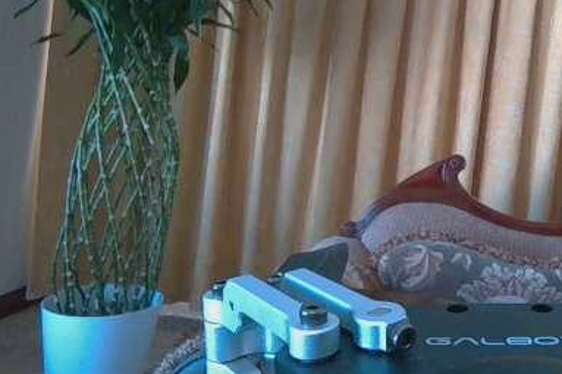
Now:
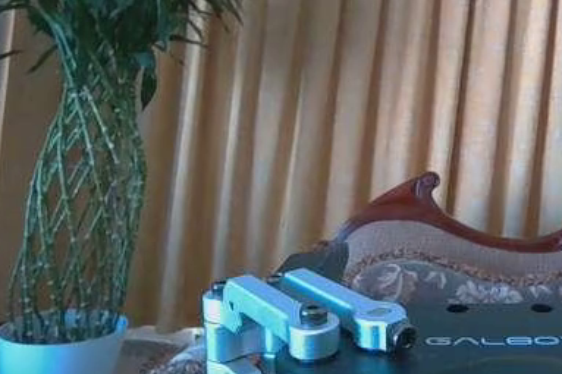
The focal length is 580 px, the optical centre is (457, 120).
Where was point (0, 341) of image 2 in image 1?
[45, 312]
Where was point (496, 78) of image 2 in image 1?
[523, 62]
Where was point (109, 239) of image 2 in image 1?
[145, 217]
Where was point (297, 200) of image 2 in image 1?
[324, 182]
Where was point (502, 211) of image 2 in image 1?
[528, 195]
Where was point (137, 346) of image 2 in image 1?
[171, 322]
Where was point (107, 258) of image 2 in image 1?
[143, 236]
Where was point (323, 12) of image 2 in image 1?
out of view
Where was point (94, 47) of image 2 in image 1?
[130, 31]
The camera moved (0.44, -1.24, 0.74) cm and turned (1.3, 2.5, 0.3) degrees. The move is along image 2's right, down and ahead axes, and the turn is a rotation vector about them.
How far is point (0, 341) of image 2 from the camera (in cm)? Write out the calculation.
Same point in image 1: (45, 312)
Lens distortion: small
Without the rotation = (45, 312) rotated by (-1.3, -2.5, -0.3) degrees = (3, 336)
Parallax in y = 336 - 341 = -5 px, too small to triangulate
Depth by eye: about 155.2 cm
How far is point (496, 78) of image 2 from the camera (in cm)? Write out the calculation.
Same point in image 1: (523, 62)
Lens distortion: small
Without the rotation = (523, 62) rotated by (-1.3, -2.5, -0.3) degrees = (497, 75)
Parallax in y = 75 - 78 = -3 px, too small to triangulate
Depth by eye: about 239.5 cm
